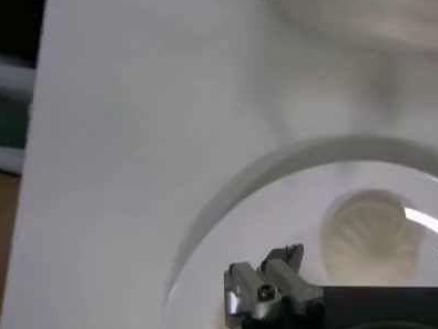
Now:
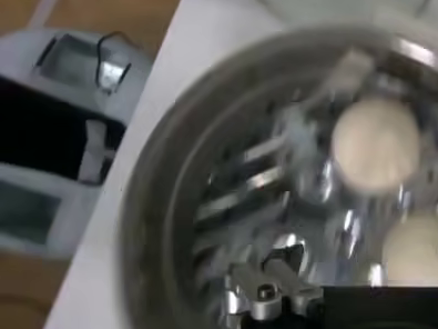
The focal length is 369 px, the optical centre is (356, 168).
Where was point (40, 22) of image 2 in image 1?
out of view
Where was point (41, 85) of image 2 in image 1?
out of view
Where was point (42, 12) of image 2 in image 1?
out of view
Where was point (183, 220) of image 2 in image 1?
out of view
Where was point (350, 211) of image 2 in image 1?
out of view
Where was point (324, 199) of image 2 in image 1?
out of view
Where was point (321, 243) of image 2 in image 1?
out of view
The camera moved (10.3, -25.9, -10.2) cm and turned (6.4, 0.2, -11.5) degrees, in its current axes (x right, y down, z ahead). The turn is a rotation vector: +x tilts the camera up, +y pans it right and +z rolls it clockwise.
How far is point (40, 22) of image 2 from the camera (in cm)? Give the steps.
In image 1: out of view, so can't triangulate
Depth by eye: about 110.3 cm
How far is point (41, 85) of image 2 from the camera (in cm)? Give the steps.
In image 1: out of view, so can't triangulate
Depth by eye: about 86.8 cm
